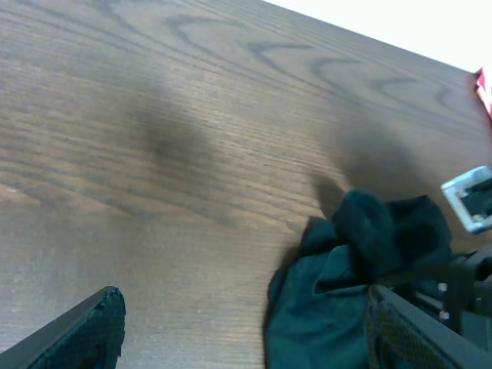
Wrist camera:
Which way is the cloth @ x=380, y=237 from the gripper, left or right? right
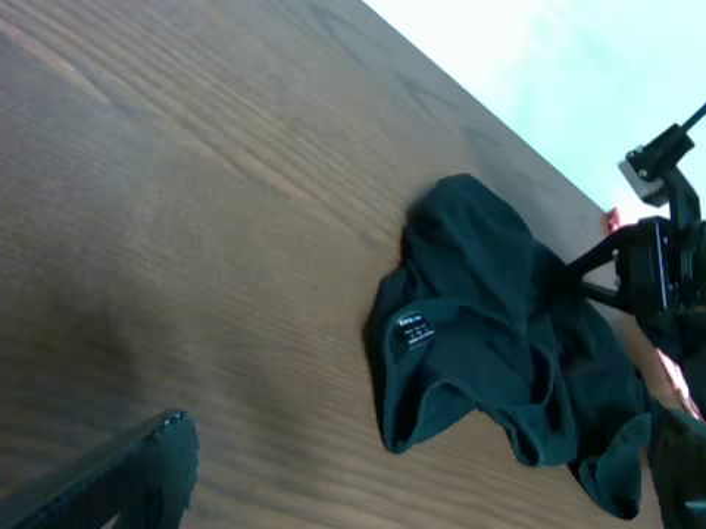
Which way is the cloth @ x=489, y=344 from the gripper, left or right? right
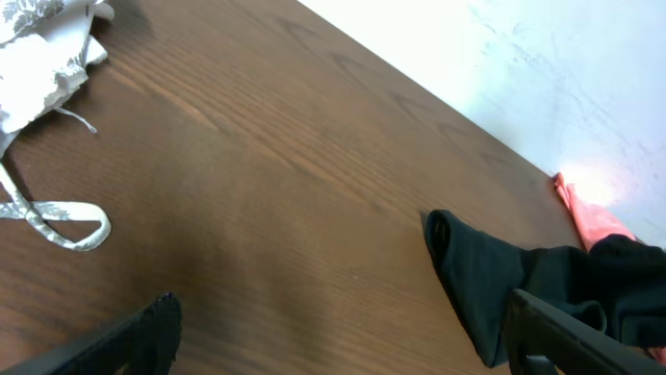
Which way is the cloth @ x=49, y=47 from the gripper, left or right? left
